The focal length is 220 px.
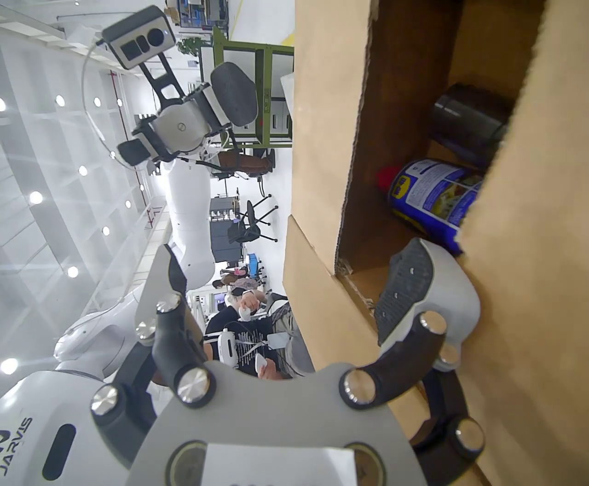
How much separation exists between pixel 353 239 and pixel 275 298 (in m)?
1.092

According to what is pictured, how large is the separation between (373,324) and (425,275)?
0.077m

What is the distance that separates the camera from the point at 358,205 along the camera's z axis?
271mm

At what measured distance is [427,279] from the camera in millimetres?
72

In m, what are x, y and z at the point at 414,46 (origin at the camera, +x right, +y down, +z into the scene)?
(0.125, -0.180, 0.192)

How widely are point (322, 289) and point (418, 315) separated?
129mm

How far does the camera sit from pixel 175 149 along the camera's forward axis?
0.250m

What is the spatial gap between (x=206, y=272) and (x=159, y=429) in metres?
0.517

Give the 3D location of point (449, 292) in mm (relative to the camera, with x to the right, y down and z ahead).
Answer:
(55, 19, 69)

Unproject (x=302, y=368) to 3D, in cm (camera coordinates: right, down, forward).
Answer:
(7.0, 54.7, 87.1)

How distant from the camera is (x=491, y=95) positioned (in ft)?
0.468

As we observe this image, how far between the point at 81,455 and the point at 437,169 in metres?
0.553

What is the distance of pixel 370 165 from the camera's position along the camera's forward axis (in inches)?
10.00

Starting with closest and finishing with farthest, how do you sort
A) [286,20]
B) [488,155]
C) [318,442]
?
[318,442]
[488,155]
[286,20]

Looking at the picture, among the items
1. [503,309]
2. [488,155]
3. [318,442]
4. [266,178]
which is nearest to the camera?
[318,442]

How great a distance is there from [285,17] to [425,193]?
9.125 ft

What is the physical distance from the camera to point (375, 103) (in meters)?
0.215

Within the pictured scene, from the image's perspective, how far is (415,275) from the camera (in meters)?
0.079

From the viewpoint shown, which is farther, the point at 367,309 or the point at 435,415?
the point at 367,309

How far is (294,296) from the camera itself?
0.275 metres

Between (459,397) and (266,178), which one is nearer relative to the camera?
(459,397)

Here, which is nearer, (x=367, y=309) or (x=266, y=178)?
(x=367, y=309)

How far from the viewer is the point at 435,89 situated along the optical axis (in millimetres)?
217
